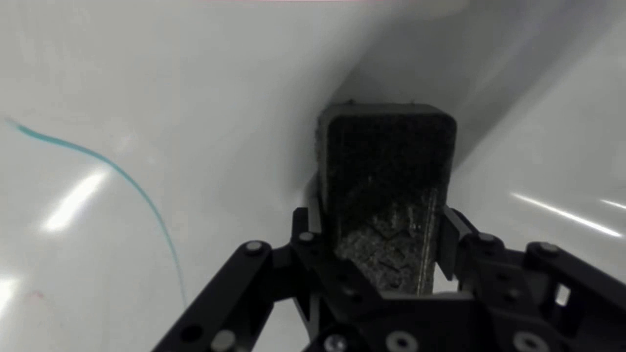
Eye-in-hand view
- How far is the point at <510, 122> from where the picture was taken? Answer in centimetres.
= 16.0
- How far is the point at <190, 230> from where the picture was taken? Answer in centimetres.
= 16.6
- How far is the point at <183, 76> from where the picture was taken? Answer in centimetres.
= 13.8
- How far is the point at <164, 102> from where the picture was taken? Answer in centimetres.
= 14.4
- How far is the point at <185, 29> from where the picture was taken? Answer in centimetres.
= 13.0
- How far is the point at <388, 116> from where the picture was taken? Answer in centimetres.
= 12.3
